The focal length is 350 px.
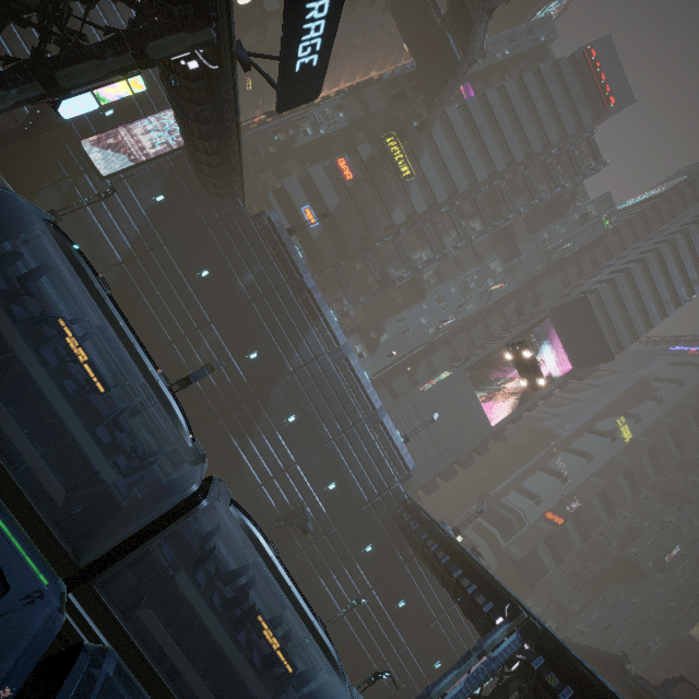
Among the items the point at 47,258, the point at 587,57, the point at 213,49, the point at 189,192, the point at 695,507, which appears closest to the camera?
the point at 213,49

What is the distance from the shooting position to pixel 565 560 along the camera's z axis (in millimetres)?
53469

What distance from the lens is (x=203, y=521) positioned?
20.6 meters

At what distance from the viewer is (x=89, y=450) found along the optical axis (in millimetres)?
7691

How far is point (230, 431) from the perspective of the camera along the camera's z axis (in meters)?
24.9

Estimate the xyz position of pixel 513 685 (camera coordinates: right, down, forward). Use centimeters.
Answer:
(756, 1545, 1608)

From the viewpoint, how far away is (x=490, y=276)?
4491 centimetres

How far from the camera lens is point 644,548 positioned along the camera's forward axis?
57688mm

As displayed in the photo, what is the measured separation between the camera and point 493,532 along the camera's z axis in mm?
53250

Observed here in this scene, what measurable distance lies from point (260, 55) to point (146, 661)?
58.4 ft

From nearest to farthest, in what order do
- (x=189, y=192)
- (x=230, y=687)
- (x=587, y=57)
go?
(x=230, y=687), (x=189, y=192), (x=587, y=57)

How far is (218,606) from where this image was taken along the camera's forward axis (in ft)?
28.8

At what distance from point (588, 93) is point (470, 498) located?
63.3 meters

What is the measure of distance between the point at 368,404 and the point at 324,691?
59.8ft

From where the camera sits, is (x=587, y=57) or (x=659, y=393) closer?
(x=587, y=57)

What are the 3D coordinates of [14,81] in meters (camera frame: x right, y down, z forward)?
(-10.06, -8.06, 10.50)

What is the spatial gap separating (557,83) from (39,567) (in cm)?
6243

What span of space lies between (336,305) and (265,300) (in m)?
16.0

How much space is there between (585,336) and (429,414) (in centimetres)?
2318

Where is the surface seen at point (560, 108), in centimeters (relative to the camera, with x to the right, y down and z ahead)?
(2657, -3028, 4394)

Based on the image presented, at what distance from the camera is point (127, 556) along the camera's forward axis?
7742 mm

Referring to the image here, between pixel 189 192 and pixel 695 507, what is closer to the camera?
pixel 189 192

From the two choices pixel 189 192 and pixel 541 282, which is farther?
pixel 541 282
